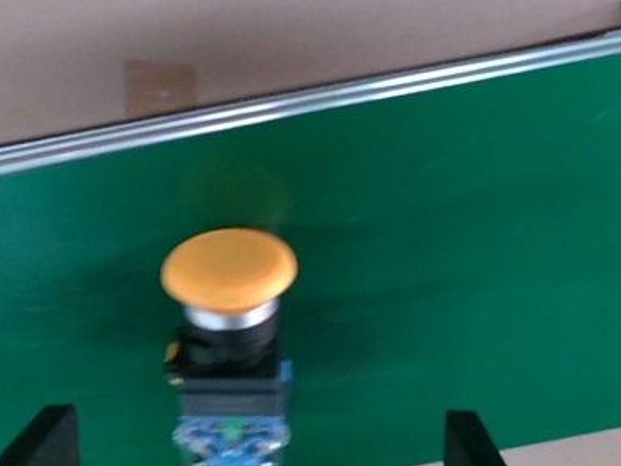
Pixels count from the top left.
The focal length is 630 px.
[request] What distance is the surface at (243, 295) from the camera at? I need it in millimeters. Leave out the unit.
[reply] 185
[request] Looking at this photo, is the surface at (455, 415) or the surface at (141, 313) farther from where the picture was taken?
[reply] surface at (141, 313)
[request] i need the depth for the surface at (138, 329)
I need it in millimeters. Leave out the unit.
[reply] 215
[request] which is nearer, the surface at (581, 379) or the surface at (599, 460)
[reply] surface at (581, 379)
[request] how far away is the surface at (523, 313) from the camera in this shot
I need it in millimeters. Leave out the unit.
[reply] 222
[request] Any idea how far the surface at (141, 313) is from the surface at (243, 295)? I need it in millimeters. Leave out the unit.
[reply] 47
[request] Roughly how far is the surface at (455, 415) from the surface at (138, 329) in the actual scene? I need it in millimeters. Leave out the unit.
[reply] 115
